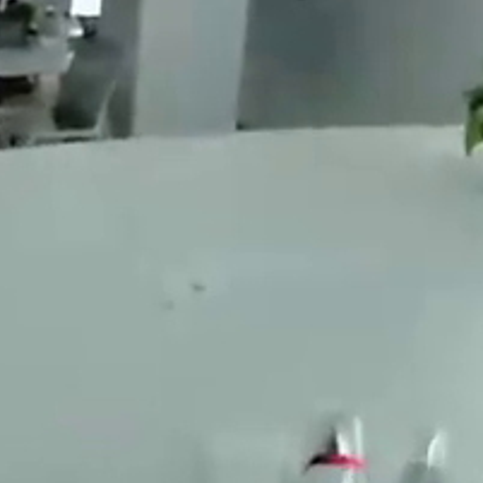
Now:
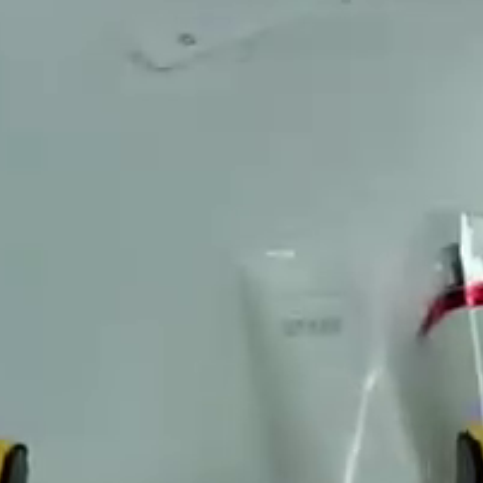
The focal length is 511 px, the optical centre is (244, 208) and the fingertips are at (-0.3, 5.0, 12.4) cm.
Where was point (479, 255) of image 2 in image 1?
[348, 439]
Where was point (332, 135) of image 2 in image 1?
[287, 362]
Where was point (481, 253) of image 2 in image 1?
[350, 438]
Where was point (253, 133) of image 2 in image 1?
[232, 354]
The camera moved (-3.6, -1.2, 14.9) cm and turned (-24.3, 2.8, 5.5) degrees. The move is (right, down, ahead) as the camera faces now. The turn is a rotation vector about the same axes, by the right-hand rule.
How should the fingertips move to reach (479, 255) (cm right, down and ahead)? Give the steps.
Same point in image 1: (348, 439)
Lens distortion: large, but it has little effect on this depth
With the camera's turn undone = (348, 439) rotated by (24.3, -2.8, -5.5) degrees = (324, 199)
Disparity in x = 324 - 479 = -155 px
Pixels from centre = 324 - 244 = 80 px
Depth = (focal length * move right - pixels from centre * move ahead) / disparity = (511 * (-3.6) - 80 * 14.9) / (-155) = (-1839.6 - 1192) / (-155) = -3031.6 / (-155) = 19.6 cm
Right of the camera: about 9.7 cm
Down from the camera: about 1.9 cm
From the fingertips = (right, down, depth) - fingertips = (9.7, 1.9, 19.6) - (-0.3, 5.0, 12.4) = (10.0, -3.1, 7.2) cm
Is that point where the fingertips would close? no
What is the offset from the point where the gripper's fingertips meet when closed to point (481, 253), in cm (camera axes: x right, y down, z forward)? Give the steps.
Same point in image 1: (350, 438)
Lens distortion: large, but it has little effect on this depth
With the camera's turn undone = (350, 438) rotated by (24.3, -2.8, -5.5) degrees = (326, 198)
Disparity in x = 326 - 481 = -155 px
Pixels from centre = 326 - 244 = 82 px
Depth = (focal length * move right - pixels from centre * move ahead) / disparity = (511 * (-3.6) - 82 * 14.9) / (-155) = (-1839.6 - 1221.8) / (-155) = -3061.4 / (-155) = 19.8 cm
Right of the camera: about 10.1 cm
Down from the camera: about 1.9 cm
From the fingertips = (right, down, depth) - fingertips = (10.1, 1.9, 19.8) - (-0.3, 5.0, 12.4) = (10.4, -3.1, 7.4) cm
Is that point where the fingertips would close? no
